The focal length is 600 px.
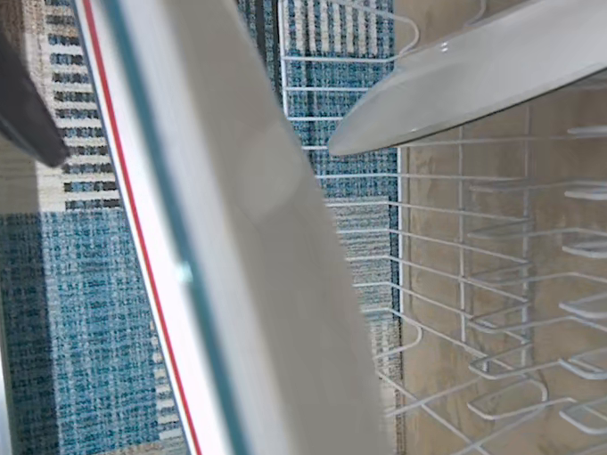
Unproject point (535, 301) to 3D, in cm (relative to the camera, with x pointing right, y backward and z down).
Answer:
(16.9, -41.2, 5.0)

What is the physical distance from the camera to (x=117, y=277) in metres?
0.595

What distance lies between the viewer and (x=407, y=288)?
24.16 inches

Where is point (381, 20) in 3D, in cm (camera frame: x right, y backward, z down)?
(8.8, -64.6, -20.5)

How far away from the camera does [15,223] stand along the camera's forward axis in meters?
0.566

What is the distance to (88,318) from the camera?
589 millimetres

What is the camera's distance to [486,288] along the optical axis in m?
0.466

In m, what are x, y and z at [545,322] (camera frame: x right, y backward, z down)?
(0.170, -0.396, 0.062)

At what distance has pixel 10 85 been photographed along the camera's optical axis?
0.351 feet

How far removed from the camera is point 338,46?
0.636 m

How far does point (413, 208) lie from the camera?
1.929 feet

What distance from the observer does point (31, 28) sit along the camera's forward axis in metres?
0.562

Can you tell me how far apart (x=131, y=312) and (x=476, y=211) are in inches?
13.26
